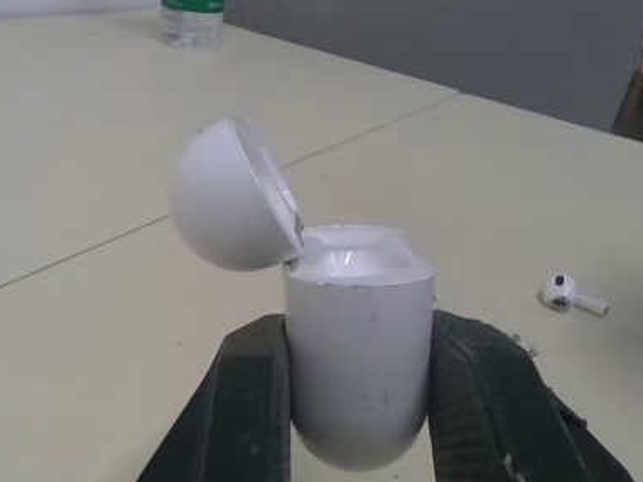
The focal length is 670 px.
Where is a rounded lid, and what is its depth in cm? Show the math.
Position in the image: (228, 196)
Opposite edges: (196, 136), (262, 268)
Apparent size = √((262 − 196)² + (268 − 136)²) = 148 px
Physical size ≈ 1.9 cm
Distance from the camera = focal length × physical size / apparent size = 670 × 1.9 / 148 = 8.6 cm
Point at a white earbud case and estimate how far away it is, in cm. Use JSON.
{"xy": [353, 348], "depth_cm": 8.1}
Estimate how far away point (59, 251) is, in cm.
28.7
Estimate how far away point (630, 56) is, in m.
0.75
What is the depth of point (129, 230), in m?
0.31
